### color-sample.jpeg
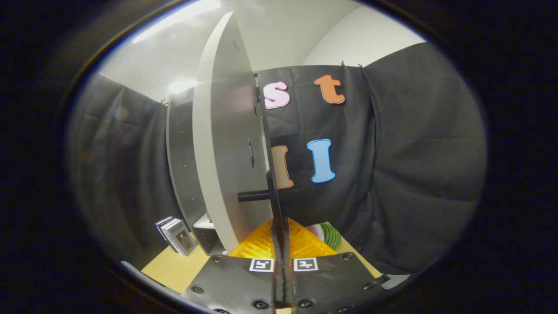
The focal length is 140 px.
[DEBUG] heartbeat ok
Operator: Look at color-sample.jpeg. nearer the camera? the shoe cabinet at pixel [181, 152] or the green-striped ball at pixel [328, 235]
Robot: the shoe cabinet
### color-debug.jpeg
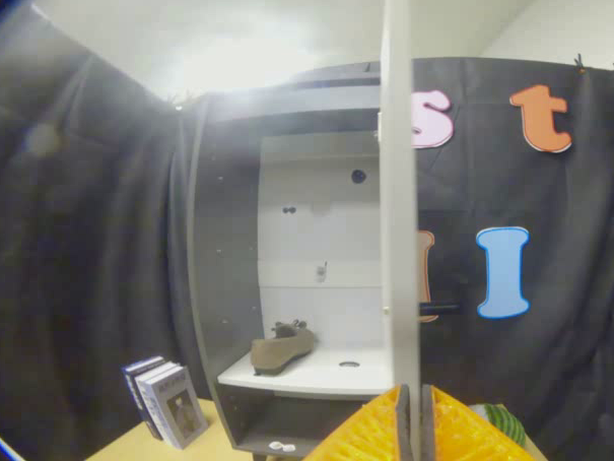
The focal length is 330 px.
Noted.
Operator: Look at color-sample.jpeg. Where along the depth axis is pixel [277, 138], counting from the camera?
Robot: 895 mm
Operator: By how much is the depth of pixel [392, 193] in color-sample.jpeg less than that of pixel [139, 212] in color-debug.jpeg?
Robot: 369 mm
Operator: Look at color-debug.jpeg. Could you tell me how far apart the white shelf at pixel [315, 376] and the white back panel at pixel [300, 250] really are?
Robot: 370 mm
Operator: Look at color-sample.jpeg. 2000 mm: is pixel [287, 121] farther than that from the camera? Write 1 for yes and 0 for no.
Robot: 0
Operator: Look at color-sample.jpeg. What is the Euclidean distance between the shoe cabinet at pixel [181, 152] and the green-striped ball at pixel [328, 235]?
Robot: 825 mm
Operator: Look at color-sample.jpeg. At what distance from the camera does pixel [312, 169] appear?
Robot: 925 mm
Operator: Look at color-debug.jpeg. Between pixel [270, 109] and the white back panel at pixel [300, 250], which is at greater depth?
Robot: the white back panel at pixel [300, 250]
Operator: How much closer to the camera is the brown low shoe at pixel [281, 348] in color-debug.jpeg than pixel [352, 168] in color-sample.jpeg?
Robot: 263 mm
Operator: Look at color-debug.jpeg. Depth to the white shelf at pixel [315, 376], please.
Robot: 585 mm
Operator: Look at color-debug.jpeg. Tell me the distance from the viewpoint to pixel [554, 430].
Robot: 774 mm
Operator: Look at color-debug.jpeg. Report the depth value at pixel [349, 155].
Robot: 849 mm
